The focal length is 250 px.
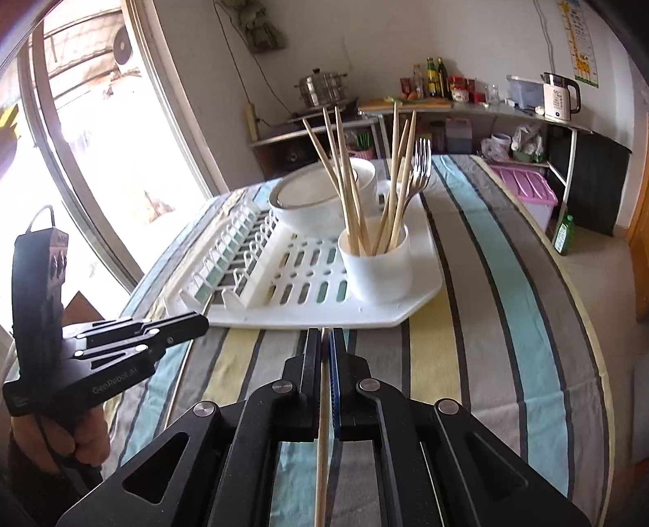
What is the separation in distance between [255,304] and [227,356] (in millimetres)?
73

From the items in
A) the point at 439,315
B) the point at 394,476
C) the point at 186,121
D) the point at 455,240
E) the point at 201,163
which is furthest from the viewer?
the point at 201,163

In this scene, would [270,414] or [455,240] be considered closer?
[270,414]

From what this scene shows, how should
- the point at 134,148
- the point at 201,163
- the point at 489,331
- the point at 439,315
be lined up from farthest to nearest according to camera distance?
the point at 134,148
the point at 201,163
the point at 439,315
the point at 489,331

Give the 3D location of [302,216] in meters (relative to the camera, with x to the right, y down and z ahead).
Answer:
(-0.026, -0.056, 0.297)

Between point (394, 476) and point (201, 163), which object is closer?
point (394, 476)

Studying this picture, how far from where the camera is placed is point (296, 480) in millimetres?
143

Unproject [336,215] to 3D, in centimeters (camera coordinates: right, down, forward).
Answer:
(1.4, -5.6, 29.3)

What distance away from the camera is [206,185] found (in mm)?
1184

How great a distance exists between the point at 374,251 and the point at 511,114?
3.709 ft

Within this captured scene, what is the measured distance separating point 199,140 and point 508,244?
1.302 metres

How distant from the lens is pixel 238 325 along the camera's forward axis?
27.0 cm

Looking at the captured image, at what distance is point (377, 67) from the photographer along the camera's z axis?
114.6cm

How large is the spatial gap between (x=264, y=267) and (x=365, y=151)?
1.030 metres

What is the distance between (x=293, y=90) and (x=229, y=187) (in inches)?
32.54

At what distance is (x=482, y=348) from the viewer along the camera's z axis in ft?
0.611

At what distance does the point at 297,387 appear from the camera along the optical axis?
81 millimetres

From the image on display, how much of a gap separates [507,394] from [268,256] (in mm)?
335

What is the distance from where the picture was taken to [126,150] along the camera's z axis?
1618mm

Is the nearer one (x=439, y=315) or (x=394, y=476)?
(x=394, y=476)

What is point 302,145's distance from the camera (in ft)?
4.452

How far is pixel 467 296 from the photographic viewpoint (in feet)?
0.760

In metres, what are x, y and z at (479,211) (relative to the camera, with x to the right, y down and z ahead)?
(0.235, -0.081, 0.325)
